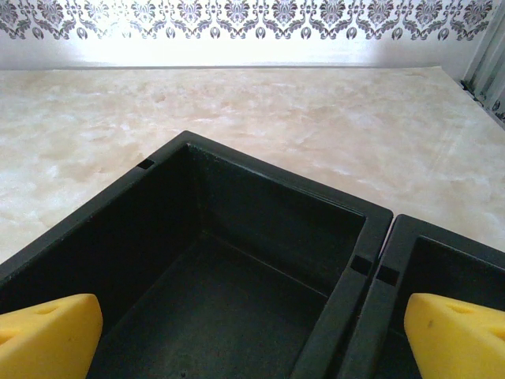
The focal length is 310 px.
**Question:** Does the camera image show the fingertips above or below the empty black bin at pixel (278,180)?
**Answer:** Below.

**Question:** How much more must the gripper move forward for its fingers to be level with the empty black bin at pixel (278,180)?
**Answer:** 7.2cm.

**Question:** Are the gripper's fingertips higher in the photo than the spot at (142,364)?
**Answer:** Yes.

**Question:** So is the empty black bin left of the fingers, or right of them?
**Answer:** Right.

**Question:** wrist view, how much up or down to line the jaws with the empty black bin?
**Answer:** Up by 1.1cm.

